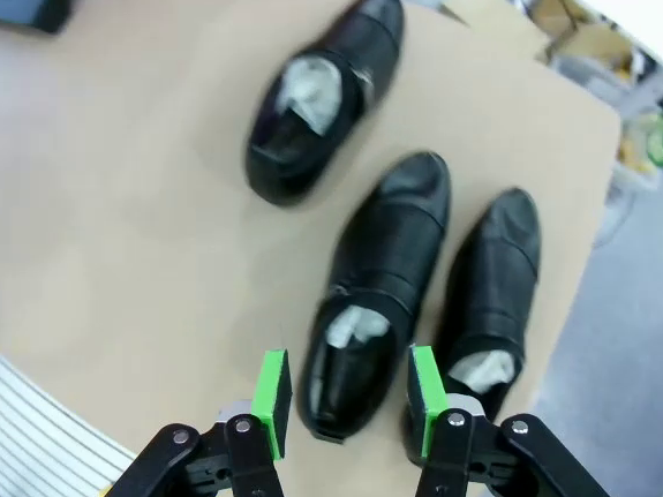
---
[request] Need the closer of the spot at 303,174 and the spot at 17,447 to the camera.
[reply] The spot at 303,174.
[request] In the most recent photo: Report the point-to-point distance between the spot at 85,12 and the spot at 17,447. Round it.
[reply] 69 cm.
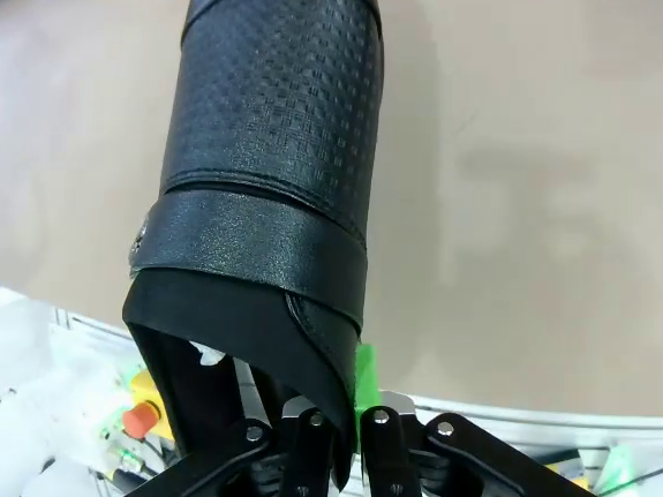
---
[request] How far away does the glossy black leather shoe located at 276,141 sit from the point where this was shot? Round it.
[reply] 10 cm.
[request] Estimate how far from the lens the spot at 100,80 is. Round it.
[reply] 31 cm.
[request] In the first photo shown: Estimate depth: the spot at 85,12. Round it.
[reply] 44 cm.
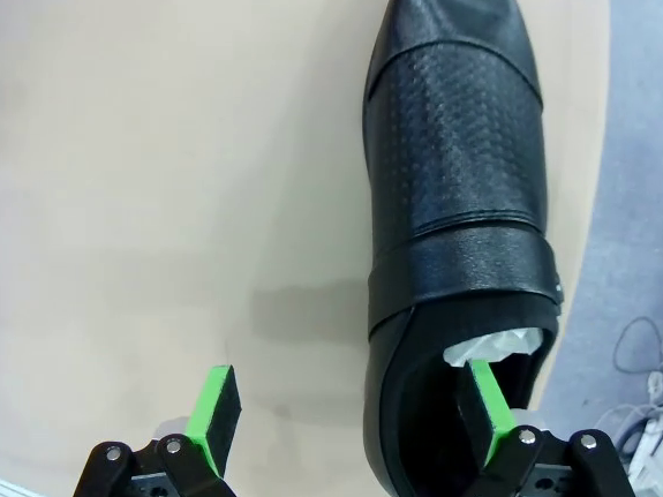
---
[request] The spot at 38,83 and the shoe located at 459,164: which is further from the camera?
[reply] The spot at 38,83.
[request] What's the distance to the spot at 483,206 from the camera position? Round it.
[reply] 13 cm.
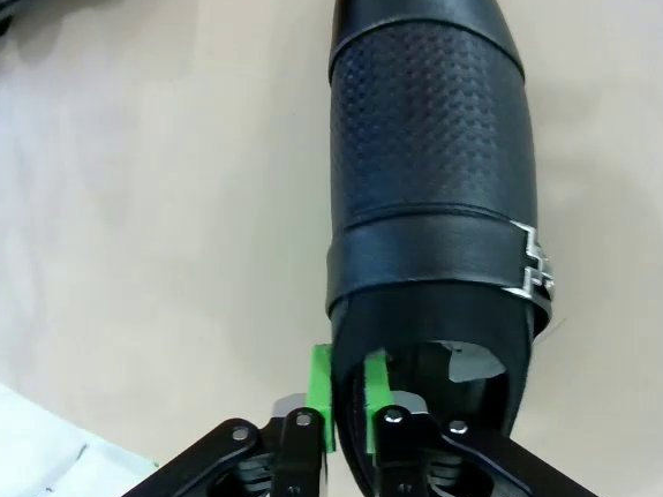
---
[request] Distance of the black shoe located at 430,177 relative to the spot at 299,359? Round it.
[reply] 17 cm.
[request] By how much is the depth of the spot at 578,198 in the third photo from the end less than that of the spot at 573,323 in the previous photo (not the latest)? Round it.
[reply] 101 cm.
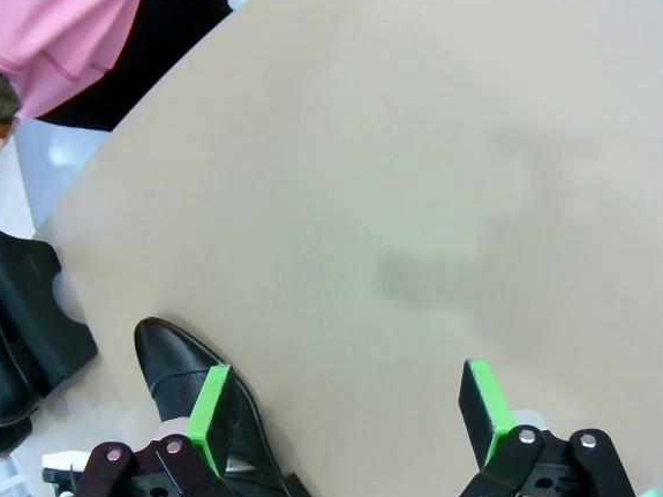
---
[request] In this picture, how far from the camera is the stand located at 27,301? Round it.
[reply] 39 cm.
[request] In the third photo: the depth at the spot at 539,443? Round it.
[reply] 8 cm.
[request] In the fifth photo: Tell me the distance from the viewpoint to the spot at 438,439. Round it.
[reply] 32 cm.
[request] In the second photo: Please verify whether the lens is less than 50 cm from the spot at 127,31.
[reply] Yep.
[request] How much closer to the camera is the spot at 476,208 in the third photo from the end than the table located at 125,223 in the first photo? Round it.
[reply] 27 cm.
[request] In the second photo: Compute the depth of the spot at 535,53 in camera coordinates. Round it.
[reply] 21 cm.
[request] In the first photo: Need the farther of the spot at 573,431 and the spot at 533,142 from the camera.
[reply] The spot at 573,431.
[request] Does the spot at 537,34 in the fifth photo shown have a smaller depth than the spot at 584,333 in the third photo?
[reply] Yep.
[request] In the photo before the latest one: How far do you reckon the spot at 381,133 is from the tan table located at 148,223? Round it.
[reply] 19 cm.
